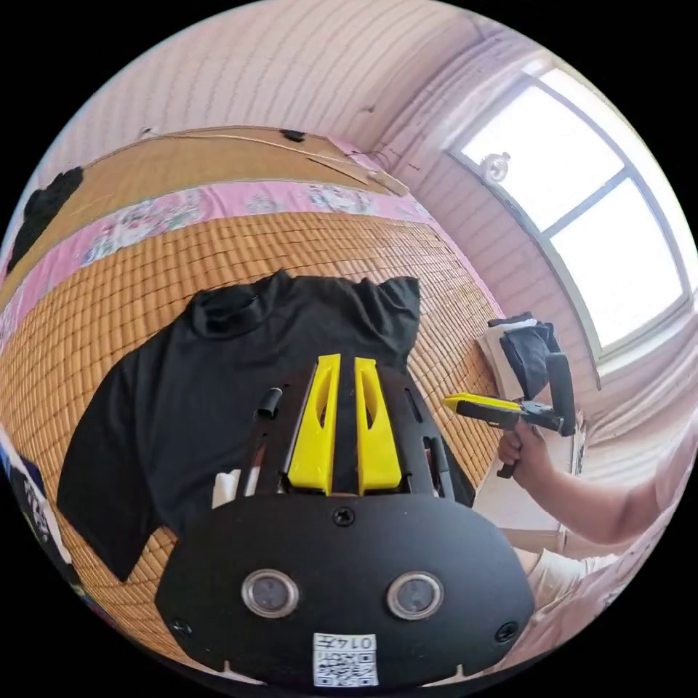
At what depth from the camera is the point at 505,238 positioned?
4.219 feet

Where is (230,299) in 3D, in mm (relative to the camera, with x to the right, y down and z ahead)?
(-226, -105, 334)

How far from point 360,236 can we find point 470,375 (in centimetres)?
57.8

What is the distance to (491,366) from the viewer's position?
0.656m

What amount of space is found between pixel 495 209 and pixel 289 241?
1.859 meters

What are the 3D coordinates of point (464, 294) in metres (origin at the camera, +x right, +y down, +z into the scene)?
(0.494, -0.273, 0.807)

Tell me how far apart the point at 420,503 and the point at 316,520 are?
30 millimetres

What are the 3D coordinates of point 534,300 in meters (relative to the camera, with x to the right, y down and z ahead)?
(1.530, -0.472, 1.287)

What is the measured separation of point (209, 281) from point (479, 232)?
6.646 feet

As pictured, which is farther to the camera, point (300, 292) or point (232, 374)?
point (300, 292)

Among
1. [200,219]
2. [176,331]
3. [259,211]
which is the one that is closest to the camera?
[176,331]

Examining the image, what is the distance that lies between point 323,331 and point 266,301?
129 millimetres

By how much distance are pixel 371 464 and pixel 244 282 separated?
1.384 feet

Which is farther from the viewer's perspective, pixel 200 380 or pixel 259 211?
pixel 259 211

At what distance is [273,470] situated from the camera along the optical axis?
0.061m

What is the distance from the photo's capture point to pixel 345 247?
552mm

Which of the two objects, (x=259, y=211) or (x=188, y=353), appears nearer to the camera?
(x=188, y=353)

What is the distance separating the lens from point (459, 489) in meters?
0.420

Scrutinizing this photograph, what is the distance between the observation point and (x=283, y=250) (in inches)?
17.46

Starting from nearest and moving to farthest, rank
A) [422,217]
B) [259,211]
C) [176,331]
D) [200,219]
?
[176,331], [200,219], [259,211], [422,217]

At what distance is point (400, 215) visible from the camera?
84.5 centimetres

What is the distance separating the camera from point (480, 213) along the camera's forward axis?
1336 mm

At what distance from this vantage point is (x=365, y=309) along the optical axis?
0.467m
